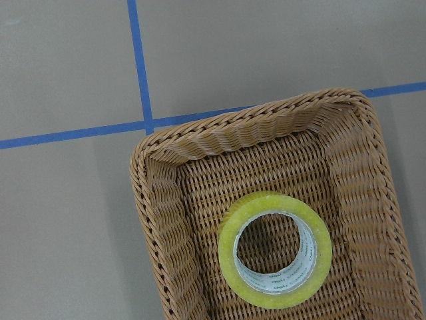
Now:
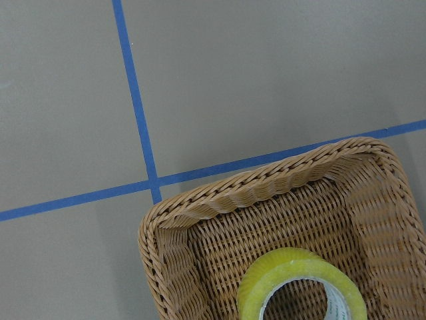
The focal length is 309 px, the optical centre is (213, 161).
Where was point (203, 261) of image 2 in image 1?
[189, 198]
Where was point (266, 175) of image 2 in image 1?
[251, 116]
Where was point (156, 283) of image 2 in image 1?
[144, 206]
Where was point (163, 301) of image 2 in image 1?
[149, 222]
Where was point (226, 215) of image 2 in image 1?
[213, 158]
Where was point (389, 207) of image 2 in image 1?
[363, 157]
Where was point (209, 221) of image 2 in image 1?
[197, 161]
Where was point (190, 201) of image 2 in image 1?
[179, 135]
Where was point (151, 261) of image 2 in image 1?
[140, 186]
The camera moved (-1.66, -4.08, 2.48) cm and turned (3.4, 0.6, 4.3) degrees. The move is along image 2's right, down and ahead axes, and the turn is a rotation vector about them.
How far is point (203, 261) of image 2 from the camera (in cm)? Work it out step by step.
In image 1: (189, 198)
Lens distortion: small
Corrected for the turn = (189, 198) rotated by (-3.4, -0.6, -4.3) degrees = (189, 219)
Shift in y = 219 - 261 = -42 px
Pixels from centre = 219 - 161 = 58 px
Depth = (focal length * move down - pixels from centre * move ahead) / shift = (309 * (-4.08) - 58 * 2.48) / (-42) = (-1260.72 - 143.84) / (-42) = -1404.56 / (-42) = 33.4 cm
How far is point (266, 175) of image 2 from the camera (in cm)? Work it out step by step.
In image 1: (251, 116)
Lens distortion: small
Corrected for the turn = (251, 116) rotated by (-3.4, -0.6, -4.3) degrees = (245, 132)
Shift in y = 132 - 175 = -43 px
Pixels from centre = 132 - 161 = -29 px
Depth = (focal length * move down - pixels from centre * move ahead) / shift = (309 * (-4.08) - (-29) * 2.48) / (-43) = (-1260.72 - (-71.92)) / (-43) = -1188.8 / (-43) = 27.6 cm
